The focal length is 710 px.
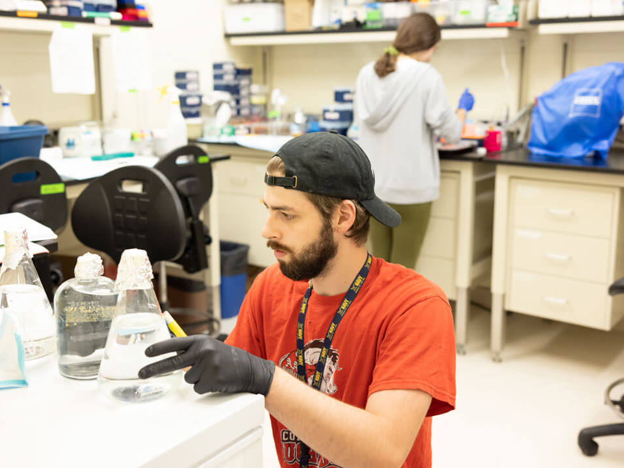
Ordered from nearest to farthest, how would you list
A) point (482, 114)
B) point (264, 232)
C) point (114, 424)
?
point (114, 424) → point (264, 232) → point (482, 114)

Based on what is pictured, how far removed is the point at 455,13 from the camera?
3.56 m

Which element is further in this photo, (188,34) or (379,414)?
(188,34)

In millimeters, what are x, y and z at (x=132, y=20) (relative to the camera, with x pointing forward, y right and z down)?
(3452, -878, -1046)

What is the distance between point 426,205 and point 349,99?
1.03 m

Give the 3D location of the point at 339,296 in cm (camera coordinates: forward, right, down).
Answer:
(119, 5, 10)

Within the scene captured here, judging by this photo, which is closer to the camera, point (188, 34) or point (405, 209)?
point (405, 209)

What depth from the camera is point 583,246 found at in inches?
113

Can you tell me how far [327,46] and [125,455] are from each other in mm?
3935

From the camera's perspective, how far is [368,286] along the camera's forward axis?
1173 millimetres

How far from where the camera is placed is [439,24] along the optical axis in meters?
3.61

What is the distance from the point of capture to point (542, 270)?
2.99 m

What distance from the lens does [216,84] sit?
4.37 meters

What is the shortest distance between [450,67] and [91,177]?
2.14m

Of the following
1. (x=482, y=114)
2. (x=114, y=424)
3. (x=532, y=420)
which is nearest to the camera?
(x=114, y=424)

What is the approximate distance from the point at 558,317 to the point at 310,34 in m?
2.14

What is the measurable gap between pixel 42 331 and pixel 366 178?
1.84ft

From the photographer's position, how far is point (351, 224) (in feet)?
3.81

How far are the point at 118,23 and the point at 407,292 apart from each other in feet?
9.00

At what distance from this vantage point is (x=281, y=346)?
1.22 m

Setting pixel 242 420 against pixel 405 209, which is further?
pixel 405 209

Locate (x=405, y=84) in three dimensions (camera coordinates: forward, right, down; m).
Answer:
(3.00, 0.40, -0.64)

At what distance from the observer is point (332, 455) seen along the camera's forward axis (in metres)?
0.96
